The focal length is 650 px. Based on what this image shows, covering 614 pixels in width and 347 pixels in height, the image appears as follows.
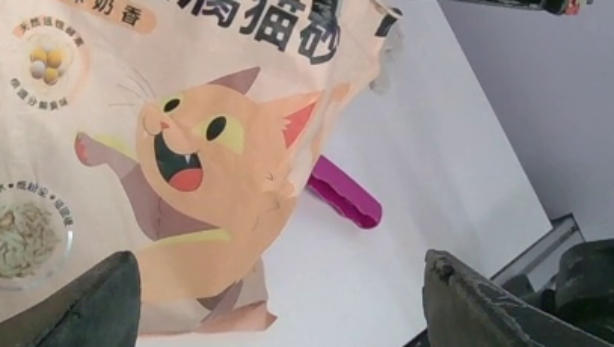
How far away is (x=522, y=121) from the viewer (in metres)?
0.89

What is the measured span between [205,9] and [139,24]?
3.0 cm

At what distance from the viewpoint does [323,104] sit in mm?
340

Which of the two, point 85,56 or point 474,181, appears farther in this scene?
point 474,181

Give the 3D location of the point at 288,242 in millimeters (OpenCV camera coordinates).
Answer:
(-14, 52, 491)

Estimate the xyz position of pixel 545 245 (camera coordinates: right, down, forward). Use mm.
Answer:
(285, 86, 784)

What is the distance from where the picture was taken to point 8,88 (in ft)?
0.83

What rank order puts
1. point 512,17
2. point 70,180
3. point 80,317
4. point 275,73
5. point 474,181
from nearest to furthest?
point 80,317
point 70,180
point 275,73
point 474,181
point 512,17

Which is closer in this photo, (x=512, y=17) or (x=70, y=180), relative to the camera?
(x=70, y=180)

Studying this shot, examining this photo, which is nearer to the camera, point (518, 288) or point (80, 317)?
point (80, 317)

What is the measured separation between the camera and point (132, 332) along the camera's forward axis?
0.452 feet

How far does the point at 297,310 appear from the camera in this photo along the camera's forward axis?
0.47 meters

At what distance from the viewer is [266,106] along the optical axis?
318mm

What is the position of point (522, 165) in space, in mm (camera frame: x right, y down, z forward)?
(296, -11, 899)

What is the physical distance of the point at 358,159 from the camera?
1.954ft

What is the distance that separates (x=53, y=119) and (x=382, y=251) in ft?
1.17

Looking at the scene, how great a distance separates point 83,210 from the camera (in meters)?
0.29

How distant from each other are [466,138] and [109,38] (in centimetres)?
55.8

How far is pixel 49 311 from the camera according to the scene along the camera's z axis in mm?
103

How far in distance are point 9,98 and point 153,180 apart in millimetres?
77

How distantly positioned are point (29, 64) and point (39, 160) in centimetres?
4.1

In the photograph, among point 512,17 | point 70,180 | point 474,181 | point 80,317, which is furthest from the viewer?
point 512,17

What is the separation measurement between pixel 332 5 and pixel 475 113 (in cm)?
52.1
